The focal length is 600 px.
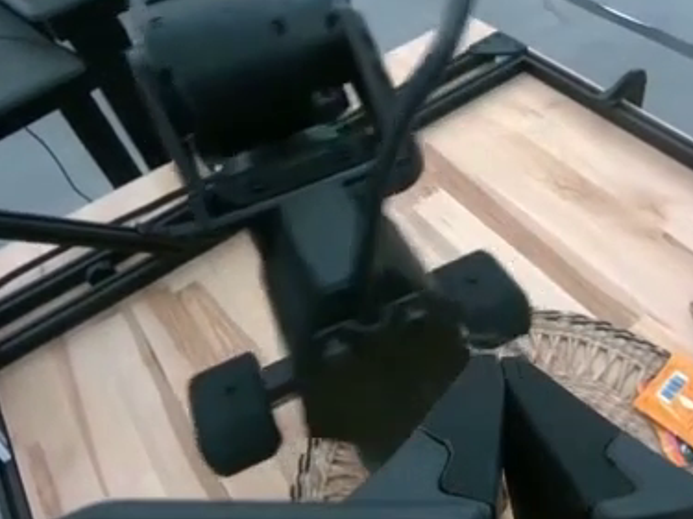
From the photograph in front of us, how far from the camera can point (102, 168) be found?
1.549 metres

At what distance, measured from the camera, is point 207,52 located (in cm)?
20.3

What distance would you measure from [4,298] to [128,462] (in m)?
0.261

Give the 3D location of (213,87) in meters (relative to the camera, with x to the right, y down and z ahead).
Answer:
(-0.042, -0.056, 0.205)

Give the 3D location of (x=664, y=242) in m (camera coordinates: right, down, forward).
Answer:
(0.324, -0.017, 0.570)

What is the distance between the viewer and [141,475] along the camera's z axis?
54.4cm

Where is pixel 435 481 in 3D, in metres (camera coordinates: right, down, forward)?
(0.009, 0.023, 0.061)

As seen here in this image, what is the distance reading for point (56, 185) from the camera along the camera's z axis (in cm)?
213.5

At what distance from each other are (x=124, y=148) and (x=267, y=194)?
1.376m

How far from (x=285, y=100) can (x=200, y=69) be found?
0.028 m

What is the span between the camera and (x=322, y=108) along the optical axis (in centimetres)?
21.9

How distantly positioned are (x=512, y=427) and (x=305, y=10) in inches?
6.49

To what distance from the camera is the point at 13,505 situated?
55.3 cm

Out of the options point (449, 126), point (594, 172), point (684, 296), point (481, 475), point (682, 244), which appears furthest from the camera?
point (449, 126)

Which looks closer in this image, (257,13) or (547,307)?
(257,13)

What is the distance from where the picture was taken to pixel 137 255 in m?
0.708

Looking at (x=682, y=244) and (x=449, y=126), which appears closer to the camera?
(x=682, y=244)

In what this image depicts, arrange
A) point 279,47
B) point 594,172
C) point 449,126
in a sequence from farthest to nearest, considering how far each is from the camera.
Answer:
point 449,126
point 594,172
point 279,47

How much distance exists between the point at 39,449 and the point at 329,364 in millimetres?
504

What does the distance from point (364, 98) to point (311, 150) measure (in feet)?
0.089

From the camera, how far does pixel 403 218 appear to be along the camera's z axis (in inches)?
26.44

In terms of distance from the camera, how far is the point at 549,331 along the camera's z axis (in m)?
0.533

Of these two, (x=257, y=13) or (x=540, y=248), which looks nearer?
(x=257, y=13)
